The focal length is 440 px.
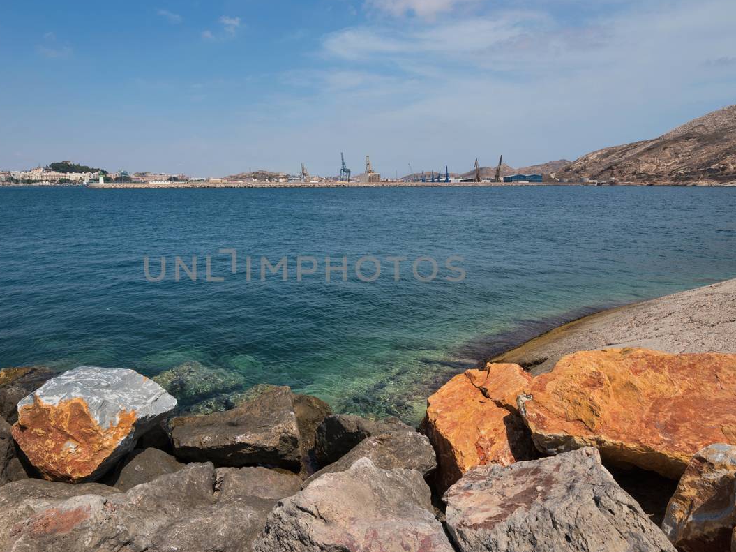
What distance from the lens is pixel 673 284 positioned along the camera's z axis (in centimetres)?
2551

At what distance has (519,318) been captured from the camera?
66.0 ft

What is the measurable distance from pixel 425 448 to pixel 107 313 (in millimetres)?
16657

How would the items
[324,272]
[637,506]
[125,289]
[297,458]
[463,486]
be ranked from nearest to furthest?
[637,506]
[463,486]
[297,458]
[125,289]
[324,272]

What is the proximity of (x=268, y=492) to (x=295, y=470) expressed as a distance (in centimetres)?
152

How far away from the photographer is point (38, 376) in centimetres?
1093

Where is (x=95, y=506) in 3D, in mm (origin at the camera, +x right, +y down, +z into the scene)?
(-3586, 3033, 5403)

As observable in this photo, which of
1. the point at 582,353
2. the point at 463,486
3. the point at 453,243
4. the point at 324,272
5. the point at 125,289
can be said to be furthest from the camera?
the point at 453,243

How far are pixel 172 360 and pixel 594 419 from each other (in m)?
12.9

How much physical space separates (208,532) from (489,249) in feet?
116

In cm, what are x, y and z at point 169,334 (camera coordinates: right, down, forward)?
(-801, 236, 1677)

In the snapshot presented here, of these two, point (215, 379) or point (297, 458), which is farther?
point (215, 379)

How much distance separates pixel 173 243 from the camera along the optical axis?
38514 mm

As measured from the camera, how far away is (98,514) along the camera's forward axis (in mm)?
5331

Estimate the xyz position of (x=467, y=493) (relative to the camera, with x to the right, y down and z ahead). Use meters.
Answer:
(1.11, 2.54, 5.51)

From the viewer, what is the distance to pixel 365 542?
15.1ft

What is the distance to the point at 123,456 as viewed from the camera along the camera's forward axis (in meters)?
8.06

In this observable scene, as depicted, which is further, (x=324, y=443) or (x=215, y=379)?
(x=215, y=379)

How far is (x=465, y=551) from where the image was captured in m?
4.73

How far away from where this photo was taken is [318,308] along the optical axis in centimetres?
2086

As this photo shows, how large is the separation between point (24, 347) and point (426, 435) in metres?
14.9

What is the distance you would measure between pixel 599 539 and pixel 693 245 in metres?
40.8

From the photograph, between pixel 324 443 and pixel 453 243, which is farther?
pixel 453 243
